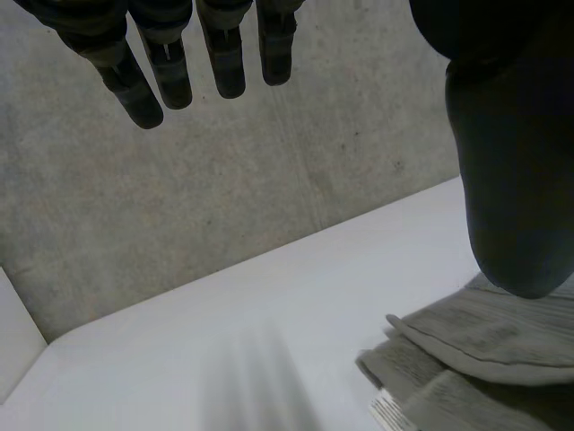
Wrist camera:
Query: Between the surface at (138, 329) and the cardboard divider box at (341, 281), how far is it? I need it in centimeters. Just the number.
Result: Not in frame
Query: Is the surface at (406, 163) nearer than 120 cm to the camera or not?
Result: Yep
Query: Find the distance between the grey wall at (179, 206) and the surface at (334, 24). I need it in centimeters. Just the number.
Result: 46.2
